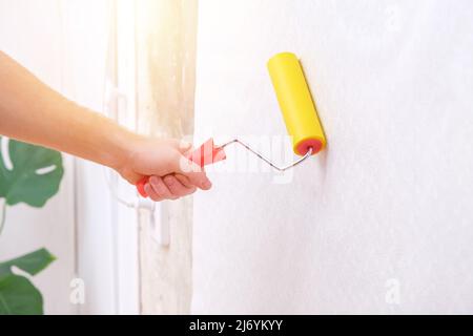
(1) How long is the roller handle? Roughly is fine.
Solution: About 134 mm
(2) What's the distance to the yellow paint roller @ (292,118) from the camera position? Roughly is fine.
Solution: About 1087 mm
(3) How far is it from the roller handle @ (194,156) over to the yellow paint roller @ (292,118)? Roughly is fine.
Solution: About 211 mm
